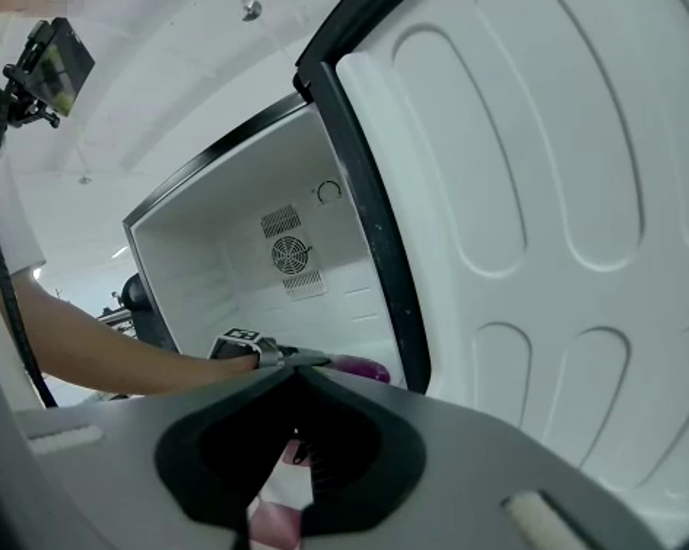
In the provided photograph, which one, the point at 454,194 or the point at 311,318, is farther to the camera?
the point at 311,318

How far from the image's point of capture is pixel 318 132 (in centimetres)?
23.3

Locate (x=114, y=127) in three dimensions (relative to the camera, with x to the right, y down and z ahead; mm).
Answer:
(-3146, -2142, 1689)

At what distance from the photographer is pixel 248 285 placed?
49.2 centimetres

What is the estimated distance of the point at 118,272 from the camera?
3313 mm

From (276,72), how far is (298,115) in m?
3.92

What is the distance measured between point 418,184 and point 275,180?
0.940 feet

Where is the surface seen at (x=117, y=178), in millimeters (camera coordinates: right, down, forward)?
(-3996, -1767, 2467)

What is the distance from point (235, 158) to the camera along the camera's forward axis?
221mm

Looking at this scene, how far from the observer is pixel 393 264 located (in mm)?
159

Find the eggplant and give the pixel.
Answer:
[356, 368]

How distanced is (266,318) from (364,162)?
46.0cm

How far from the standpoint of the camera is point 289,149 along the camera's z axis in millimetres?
253

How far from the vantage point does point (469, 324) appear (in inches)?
5.46

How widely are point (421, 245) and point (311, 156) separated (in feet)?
0.80

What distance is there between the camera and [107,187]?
242.4 cm

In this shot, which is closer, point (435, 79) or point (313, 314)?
point (435, 79)

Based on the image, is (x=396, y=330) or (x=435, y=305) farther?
(x=396, y=330)
